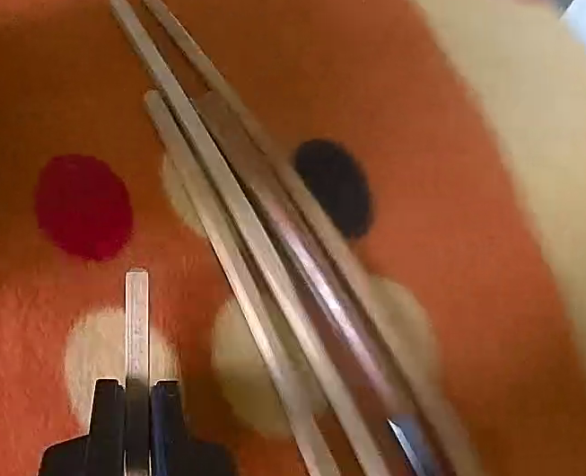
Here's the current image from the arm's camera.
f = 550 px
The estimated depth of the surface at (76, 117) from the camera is 162 millimetres.
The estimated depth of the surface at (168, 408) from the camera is 103 millimetres.
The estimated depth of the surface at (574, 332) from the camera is 195 millimetres.
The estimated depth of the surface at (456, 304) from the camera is 179 millimetres.
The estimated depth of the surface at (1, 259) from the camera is 135 millimetres.
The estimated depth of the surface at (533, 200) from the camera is 216 millimetres.
